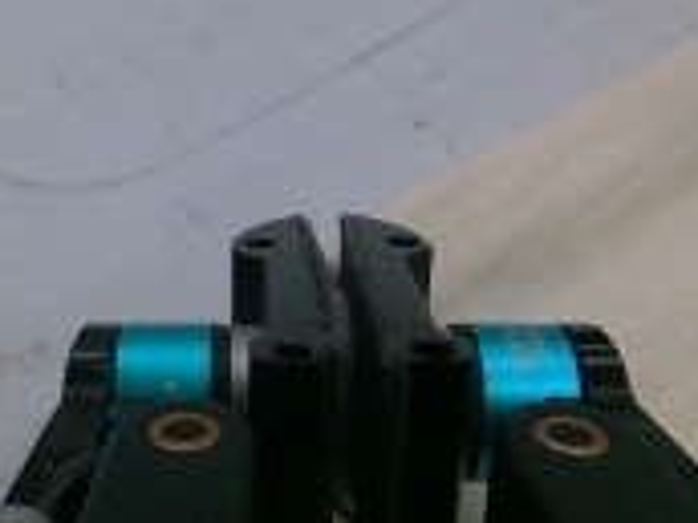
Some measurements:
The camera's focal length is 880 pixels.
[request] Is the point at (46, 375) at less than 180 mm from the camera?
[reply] Yes
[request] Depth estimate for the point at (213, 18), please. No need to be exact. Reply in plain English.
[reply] Close to 168 mm.
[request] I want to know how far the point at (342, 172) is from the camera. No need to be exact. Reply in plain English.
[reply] 149 mm, roughly.
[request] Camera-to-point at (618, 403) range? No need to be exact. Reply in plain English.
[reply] 83 mm.
